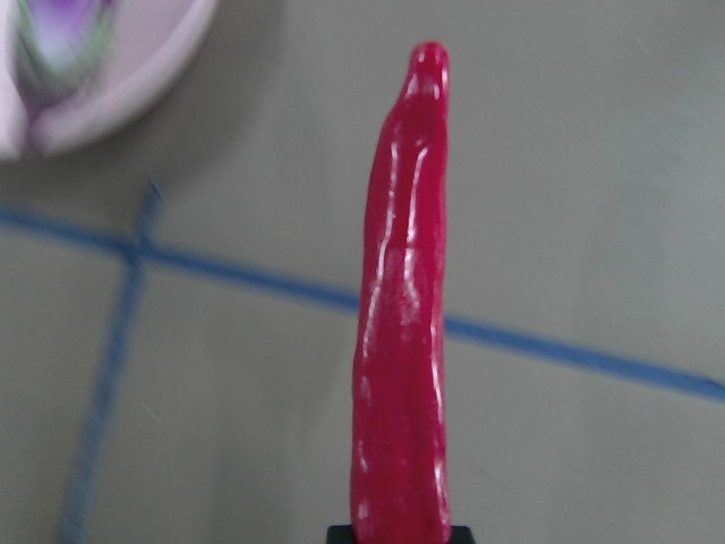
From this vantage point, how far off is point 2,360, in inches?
It's roughly 10.5 in from the lens.
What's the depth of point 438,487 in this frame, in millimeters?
The depth is 131 mm.
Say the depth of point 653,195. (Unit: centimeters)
About 27.7 cm from the camera.
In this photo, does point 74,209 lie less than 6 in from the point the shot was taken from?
No
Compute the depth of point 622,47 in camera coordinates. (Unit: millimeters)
That's 288 mm.
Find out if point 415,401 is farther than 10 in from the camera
No
